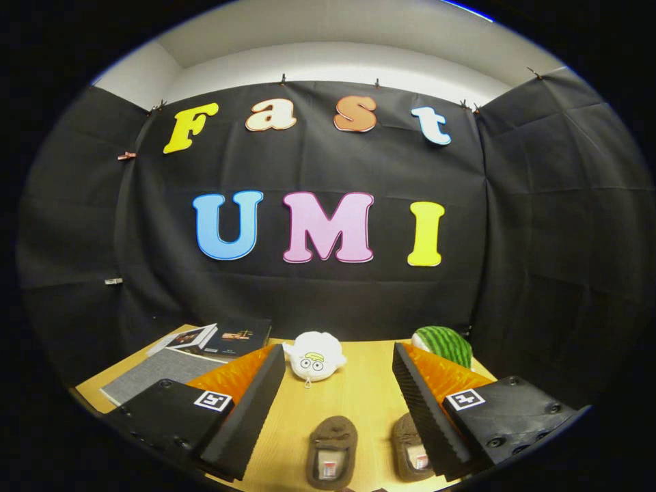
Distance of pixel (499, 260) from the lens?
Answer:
85.3 centimeters
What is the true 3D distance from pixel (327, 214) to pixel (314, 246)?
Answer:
16.1 centimeters
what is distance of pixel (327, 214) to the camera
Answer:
91.9 centimeters
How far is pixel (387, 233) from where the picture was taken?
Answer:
93.2 centimeters
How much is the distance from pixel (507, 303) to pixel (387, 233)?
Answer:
69.1 centimeters
